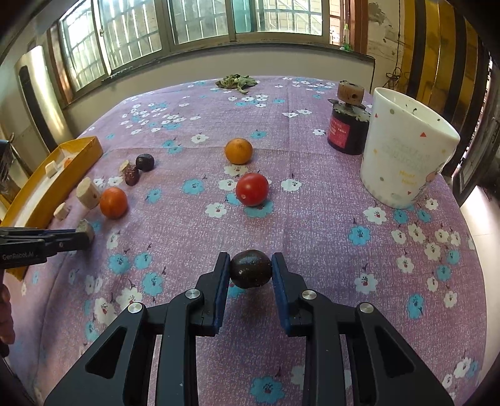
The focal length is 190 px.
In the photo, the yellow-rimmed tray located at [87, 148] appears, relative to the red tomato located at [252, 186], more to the left.
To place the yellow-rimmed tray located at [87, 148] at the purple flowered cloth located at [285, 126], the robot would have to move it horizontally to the right in the image.
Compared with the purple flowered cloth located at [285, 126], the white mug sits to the right in the photo.
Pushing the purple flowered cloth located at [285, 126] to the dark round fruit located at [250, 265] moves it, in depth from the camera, closer
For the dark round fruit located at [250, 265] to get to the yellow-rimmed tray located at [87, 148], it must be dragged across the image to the left.
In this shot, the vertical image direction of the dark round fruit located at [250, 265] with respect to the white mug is down.
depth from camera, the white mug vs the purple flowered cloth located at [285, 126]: closer
